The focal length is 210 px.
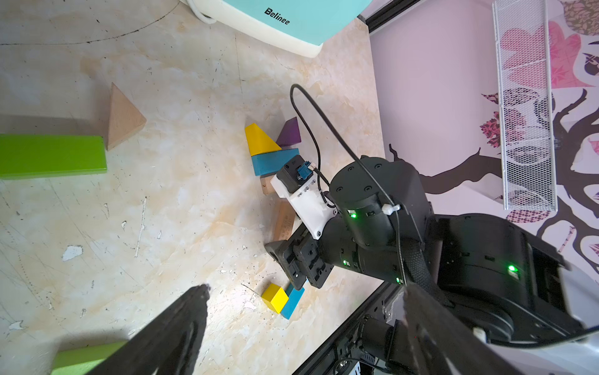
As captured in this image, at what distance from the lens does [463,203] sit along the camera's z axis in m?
0.592

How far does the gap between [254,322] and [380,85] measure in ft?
2.343

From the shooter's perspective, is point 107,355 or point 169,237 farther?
point 169,237

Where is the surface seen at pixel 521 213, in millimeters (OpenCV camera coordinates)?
(537, 78, 508)

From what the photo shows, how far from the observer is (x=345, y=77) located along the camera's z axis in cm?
53.7

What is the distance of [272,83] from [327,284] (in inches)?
14.60

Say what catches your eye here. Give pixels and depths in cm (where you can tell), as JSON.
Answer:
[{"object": "yellow wedge", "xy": [260, 139], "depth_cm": 30.4}, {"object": "purple wedge", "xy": [289, 133], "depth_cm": 34.7}, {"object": "tan wedge", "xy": [123, 117], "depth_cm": 19.8}, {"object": "green bar", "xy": [52, 155]}]

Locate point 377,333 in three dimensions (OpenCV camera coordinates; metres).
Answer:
(0.156, 0.294, 0.426)

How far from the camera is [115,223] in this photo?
0.686 feet

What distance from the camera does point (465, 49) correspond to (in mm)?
548

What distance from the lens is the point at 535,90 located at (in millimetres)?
469

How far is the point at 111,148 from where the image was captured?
0.205m

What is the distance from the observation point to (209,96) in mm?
287

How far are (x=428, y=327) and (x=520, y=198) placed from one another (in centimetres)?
63.8

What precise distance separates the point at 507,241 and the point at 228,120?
327 millimetres

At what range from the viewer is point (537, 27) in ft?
1.500

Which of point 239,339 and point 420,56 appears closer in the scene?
point 239,339

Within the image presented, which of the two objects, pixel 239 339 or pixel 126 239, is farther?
pixel 239 339
